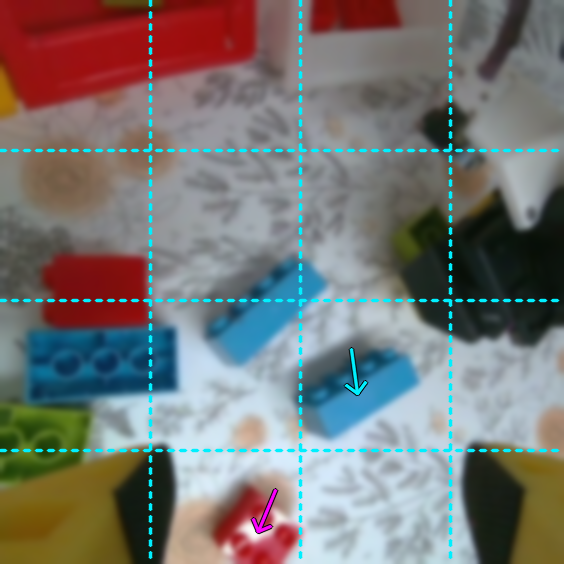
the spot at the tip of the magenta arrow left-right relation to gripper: left
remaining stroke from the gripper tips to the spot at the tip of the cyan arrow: 13 centimetres
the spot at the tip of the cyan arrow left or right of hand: right
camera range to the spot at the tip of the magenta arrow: 23 centimetres
